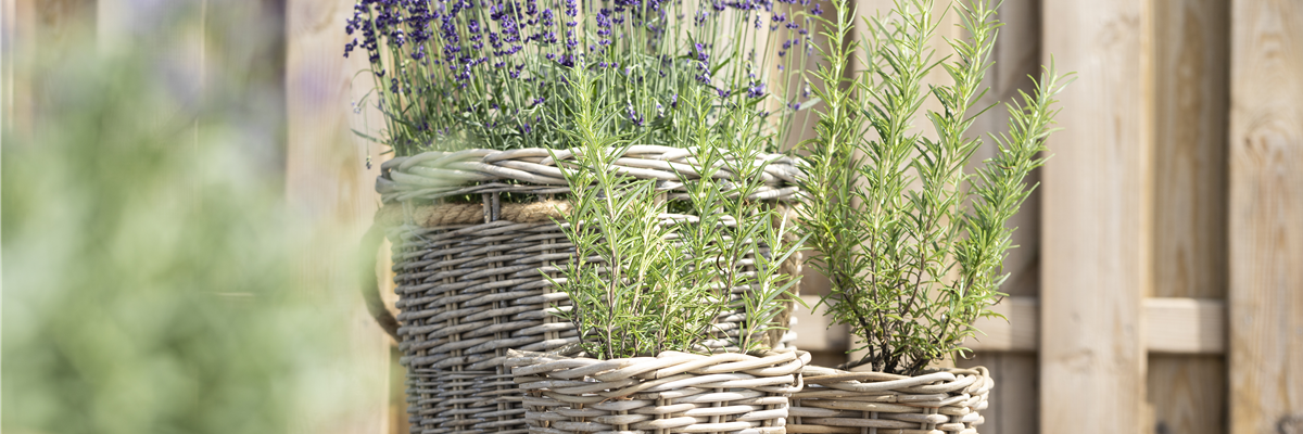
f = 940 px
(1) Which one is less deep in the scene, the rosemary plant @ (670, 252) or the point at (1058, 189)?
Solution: The rosemary plant @ (670, 252).
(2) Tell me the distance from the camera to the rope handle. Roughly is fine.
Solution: 953 millimeters.
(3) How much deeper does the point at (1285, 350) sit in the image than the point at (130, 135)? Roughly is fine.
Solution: 773 millimeters.
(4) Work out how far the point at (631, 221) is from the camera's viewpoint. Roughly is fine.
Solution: 710 millimeters.
